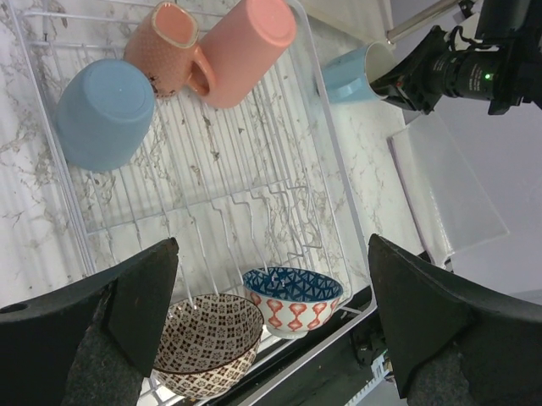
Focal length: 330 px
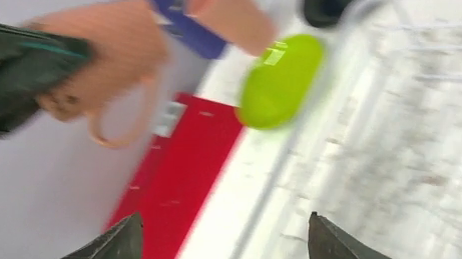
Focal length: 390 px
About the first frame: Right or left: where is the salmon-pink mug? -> left
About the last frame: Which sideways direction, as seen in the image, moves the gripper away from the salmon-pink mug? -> right
